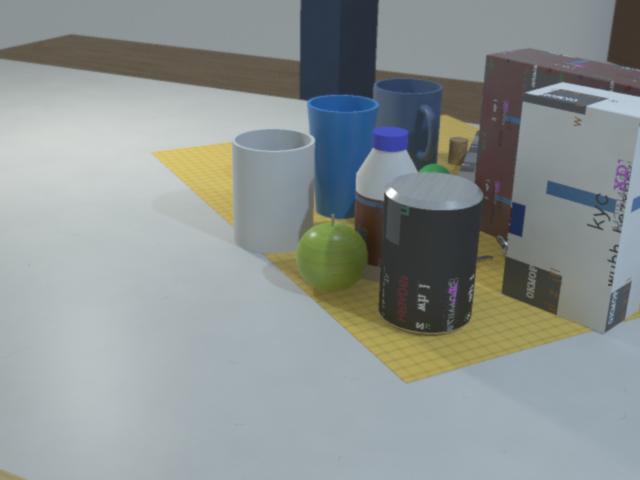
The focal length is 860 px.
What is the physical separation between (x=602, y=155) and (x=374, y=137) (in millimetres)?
185

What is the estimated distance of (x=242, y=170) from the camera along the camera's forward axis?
778 mm

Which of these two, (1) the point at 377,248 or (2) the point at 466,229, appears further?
(1) the point at 377,248

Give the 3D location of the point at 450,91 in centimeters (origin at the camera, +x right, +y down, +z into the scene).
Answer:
(78.6, -89.4, 518.5)

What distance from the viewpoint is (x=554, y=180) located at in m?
0.663

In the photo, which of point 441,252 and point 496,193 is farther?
point 496,193

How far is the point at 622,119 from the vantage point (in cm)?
61.0

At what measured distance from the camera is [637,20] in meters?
5.770

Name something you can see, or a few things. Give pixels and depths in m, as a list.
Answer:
- mug (272, 188): 0.774 m

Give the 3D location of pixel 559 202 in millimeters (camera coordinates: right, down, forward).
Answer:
(185, -29, 665)

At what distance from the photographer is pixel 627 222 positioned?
63.7cm

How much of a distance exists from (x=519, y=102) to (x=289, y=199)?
22.7 centimetres

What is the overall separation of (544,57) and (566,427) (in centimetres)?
37.5

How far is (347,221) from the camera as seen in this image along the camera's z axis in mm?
876

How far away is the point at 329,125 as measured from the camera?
83.6 centimetres

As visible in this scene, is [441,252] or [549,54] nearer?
[441,252]

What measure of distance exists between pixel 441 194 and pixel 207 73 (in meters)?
5.063

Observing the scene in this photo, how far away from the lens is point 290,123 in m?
1.217
